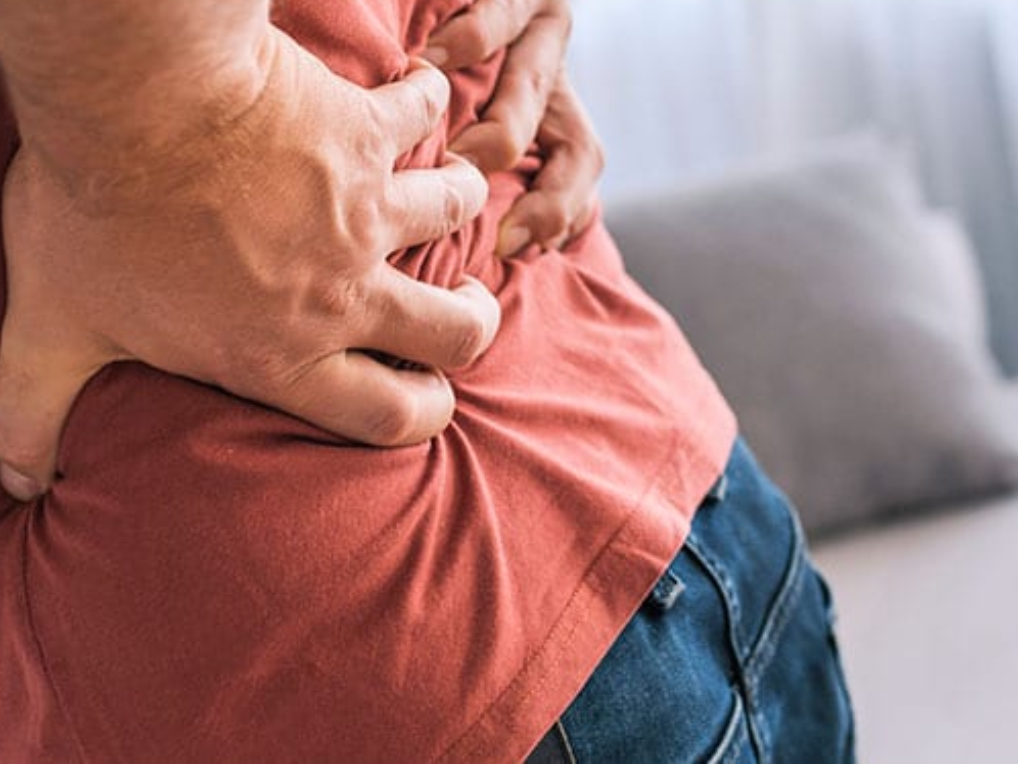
The range from the camera to the gray throw pillow is ten feet.
